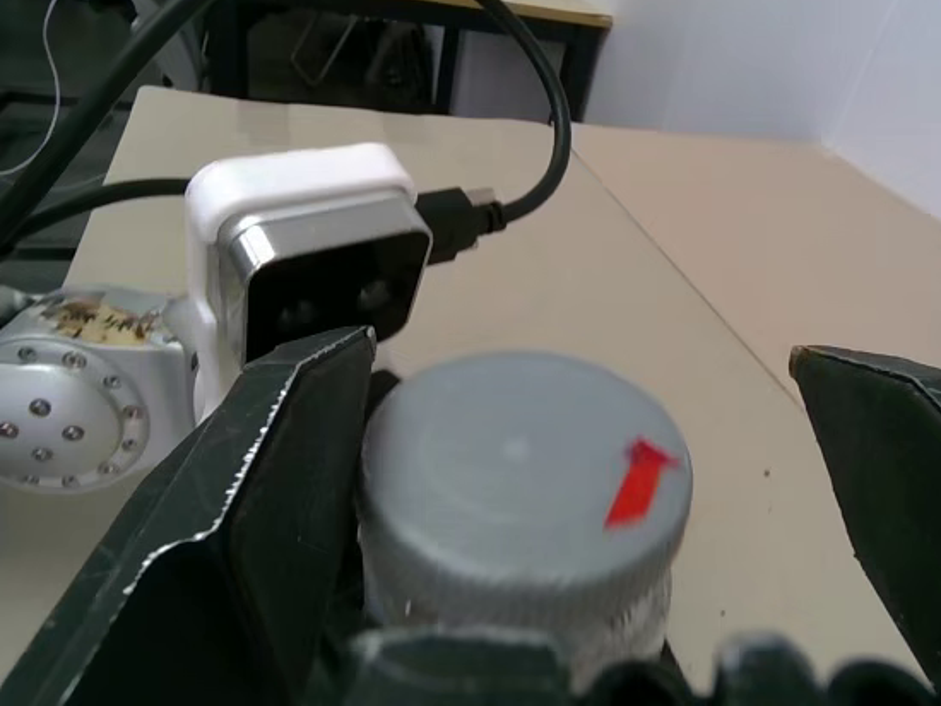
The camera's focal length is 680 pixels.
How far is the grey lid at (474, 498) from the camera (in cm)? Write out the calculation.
Real size ~ 4.2 cm
Opposite edges: (361, 476), (682, 540)
Apparent size = sqrt((682 - 361)**2 + (540 - 476)**2) = 327 px
Distance from the camera = focal length * real size / apparent size = 680 * 4.2 / 327 = 8.7 cm
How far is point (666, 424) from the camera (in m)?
0.097
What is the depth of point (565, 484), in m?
0.082
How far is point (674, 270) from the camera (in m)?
0.524
